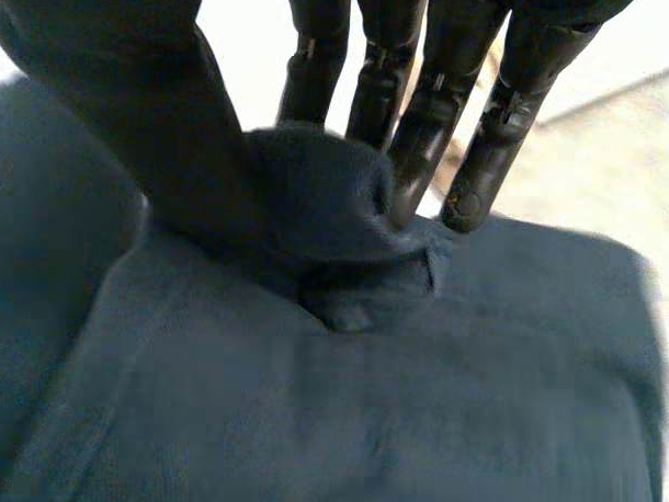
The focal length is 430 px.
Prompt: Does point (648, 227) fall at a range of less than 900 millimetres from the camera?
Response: yes

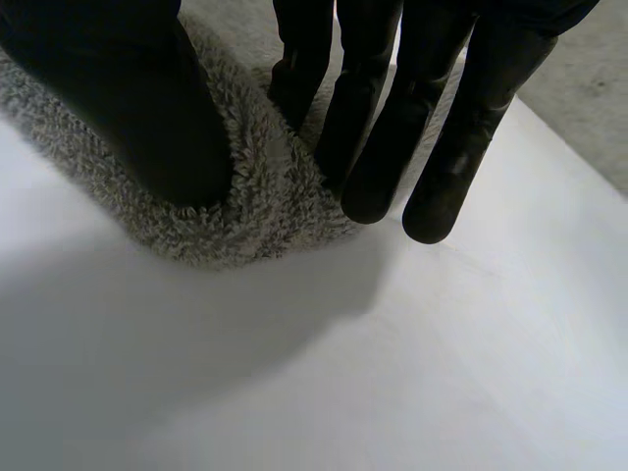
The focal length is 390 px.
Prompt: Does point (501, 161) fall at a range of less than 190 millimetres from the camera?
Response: no

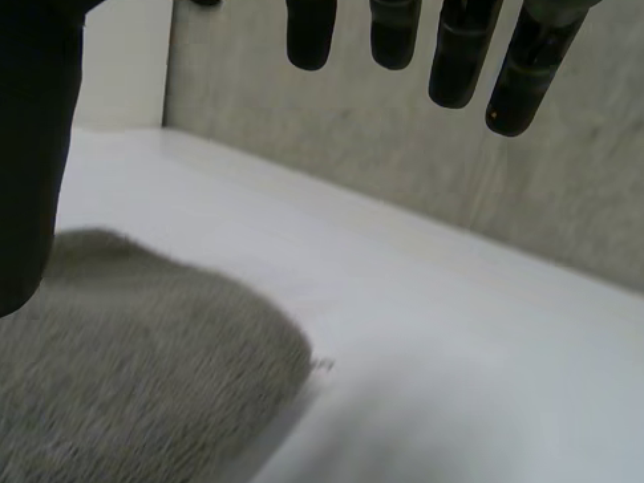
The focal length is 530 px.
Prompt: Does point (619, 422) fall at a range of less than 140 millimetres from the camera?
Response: no

